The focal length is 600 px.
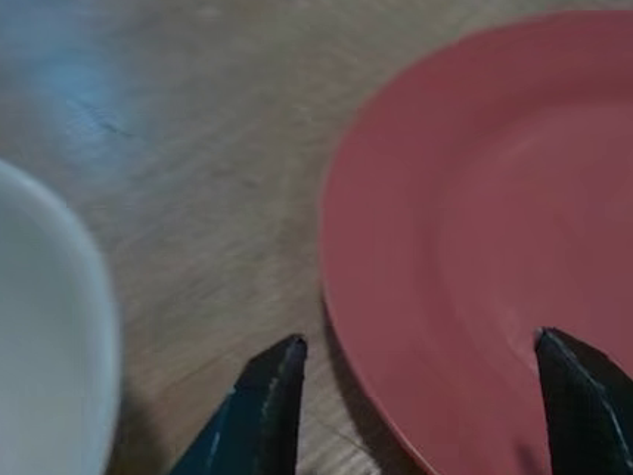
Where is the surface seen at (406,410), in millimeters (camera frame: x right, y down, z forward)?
(19, 36, 123)

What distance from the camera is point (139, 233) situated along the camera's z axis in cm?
20.2

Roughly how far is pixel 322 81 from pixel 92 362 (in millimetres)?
174

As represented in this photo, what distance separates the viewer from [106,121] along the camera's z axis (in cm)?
24.3

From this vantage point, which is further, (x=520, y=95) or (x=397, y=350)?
(x=520, y=95)

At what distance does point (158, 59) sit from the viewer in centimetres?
26.9

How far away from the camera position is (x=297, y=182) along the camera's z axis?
0.210 meters

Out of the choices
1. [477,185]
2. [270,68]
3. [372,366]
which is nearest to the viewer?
[372,366]

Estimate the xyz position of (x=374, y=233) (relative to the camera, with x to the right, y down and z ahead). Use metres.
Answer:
(0.016, -0.001, 0.163)

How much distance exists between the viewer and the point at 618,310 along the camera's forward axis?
0.509ft

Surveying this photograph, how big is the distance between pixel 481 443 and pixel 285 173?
0.399 feet

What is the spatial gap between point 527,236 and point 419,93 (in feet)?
0.191

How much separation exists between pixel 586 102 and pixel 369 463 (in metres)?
0.147

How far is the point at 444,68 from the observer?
20.1cm

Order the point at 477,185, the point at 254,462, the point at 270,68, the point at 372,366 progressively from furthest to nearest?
1. the point at 270,68
2. the point at 477,185
3. the point at 372,366
4. the point at 254,462

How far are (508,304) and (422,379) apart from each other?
1.60 inches

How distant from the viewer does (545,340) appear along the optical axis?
0.102 meters

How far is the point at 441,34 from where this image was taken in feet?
0.862

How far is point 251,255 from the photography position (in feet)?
0.625

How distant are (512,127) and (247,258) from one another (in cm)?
9.8

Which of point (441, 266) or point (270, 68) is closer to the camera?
point (441, 266)

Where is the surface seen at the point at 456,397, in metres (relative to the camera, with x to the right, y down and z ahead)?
(0.031, 0.035, 0.130)

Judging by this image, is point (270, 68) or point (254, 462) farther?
point (270, 68)
